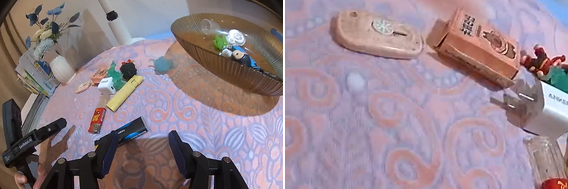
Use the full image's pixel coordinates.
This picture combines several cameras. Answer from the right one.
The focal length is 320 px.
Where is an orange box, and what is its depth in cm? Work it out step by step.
Position in the image: (476, 46)
Opposite edges: (443, 28), (519, 68)
Apparent size = √((519 − 443)² + (68 − 28)²) = 86 px
True size ≈ 5.7 cm
Distance from the camera = focal length × true size / apparent size = 320 × 5.7 / 86 = 21.2 cm
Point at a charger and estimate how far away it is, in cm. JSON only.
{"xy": [546, 106], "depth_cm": 18.2}
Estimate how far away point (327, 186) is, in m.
0.127
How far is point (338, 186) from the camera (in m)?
0.129
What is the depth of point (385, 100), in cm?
16.6
